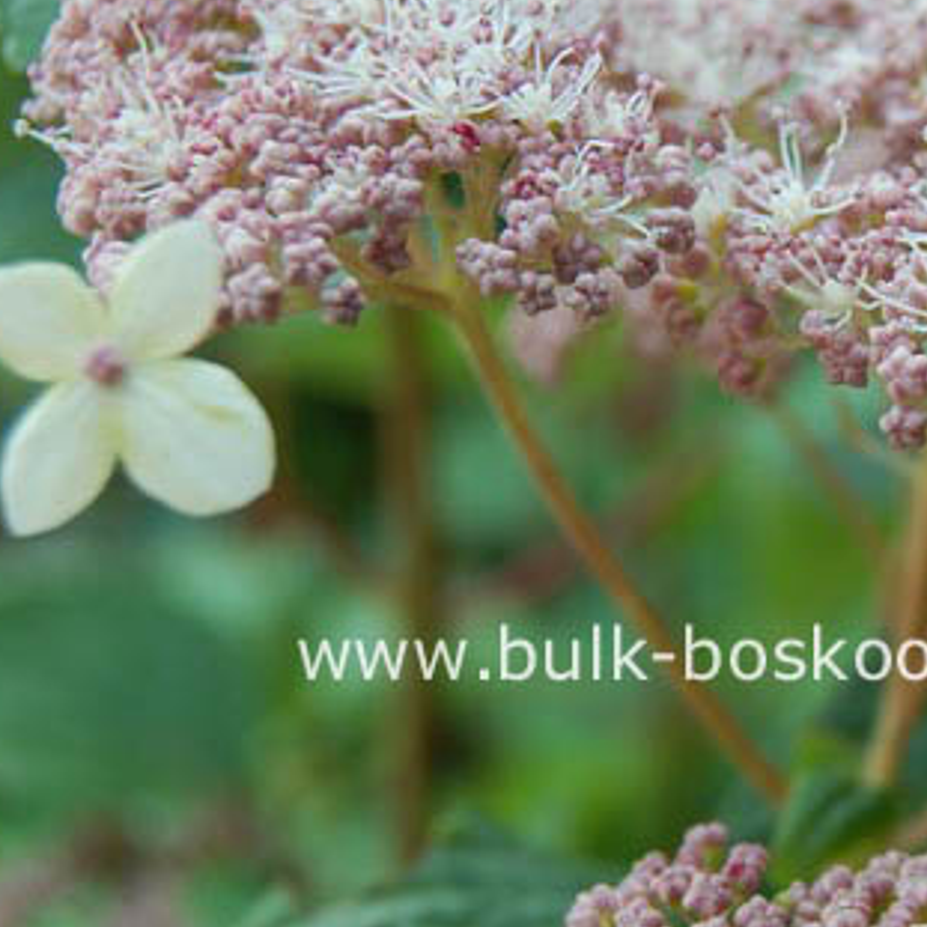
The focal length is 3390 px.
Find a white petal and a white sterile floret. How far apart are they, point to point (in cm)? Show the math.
White petal: at (195, 436), depth ≈ 22.8 cm
White sterile floret: at (120, 383), depth ≈ 22.8 cm
Offset across the image ≈ 0.6 cm
Depth offset = 22.8 − 22.8 = 0.0 cm
Total distance = √(offset across the image² + depth offset²) = √(0.6² + 0.0²) = 0.6 cm
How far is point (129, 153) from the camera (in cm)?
23.9
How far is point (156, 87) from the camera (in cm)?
24.4
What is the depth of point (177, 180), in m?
0.24
